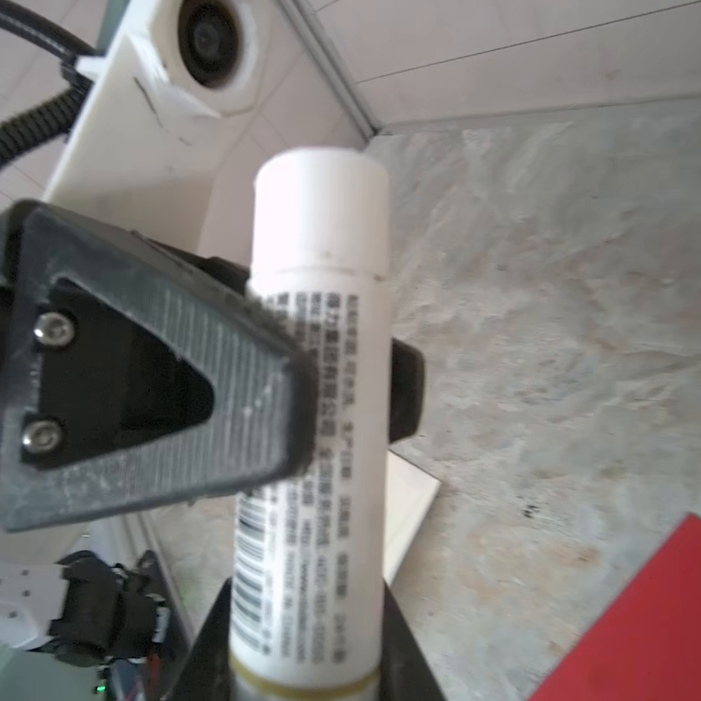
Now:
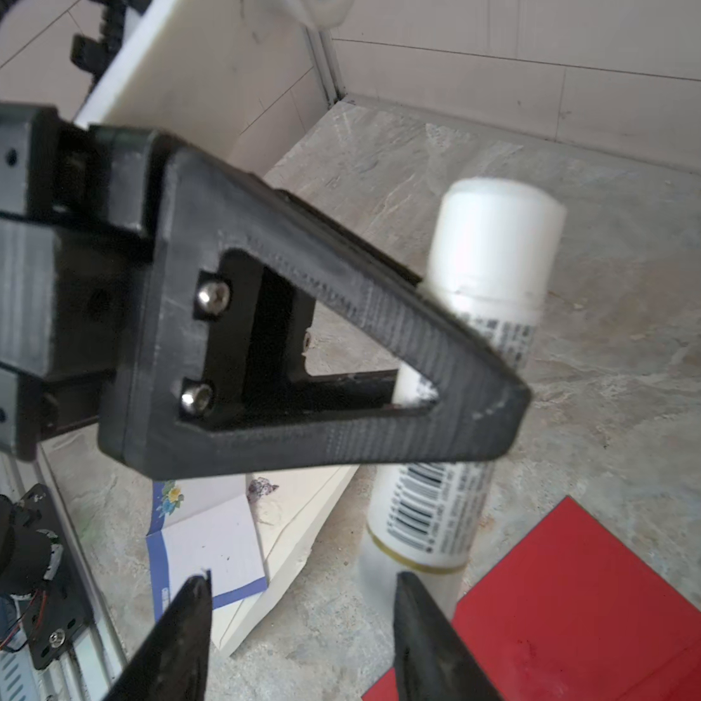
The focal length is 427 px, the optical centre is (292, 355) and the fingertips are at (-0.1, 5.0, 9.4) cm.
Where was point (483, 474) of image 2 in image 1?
[322, 514]
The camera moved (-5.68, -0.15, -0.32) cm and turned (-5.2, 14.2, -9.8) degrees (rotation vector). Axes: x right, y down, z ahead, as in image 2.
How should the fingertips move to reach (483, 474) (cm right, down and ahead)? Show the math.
Same point in image 1: (322, 514)
Lens distortion: small
Corrected for the turn = (322, 514) rotated by (5.2, -14.2, 9.8) degrees = (192, 468)
Shift in x = 192 - 483 = -291 px
Pixels from centre = 192 - 292 = -100 px
Depth = (focal length * move right - pixels from centre * move ahead) / shift = (427 * (-5.68) - (-100) * (-0.32)) / (-291) = (-2425.36 - 32) / (-291) = -2457.36 / (-291) = 8.4 cm
Right of the camera ≈ 3.8 cm
Down from the camera ≈ 2.2 cm
Offset = (right, down, depth) - fingertips = (3.8, 2.2, 8.4) - (-0.1, 5.0, 9.4) = (3.9, -2.8, -1.0) cm
Between the fingers? no
